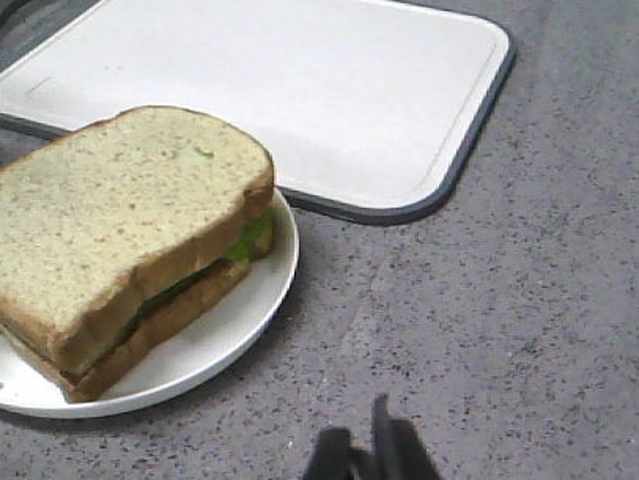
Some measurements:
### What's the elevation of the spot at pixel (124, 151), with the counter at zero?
0.062 m

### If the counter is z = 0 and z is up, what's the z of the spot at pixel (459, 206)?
0.000 m

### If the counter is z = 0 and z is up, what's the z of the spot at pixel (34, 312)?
0.065 m

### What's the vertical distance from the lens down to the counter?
0.281 m

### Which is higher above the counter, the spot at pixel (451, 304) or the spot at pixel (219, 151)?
the spot at pixel (219, 151)

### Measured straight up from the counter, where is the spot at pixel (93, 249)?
0.065 m

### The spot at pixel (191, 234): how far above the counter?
0.067 m

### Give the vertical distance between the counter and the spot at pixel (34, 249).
0.064 m

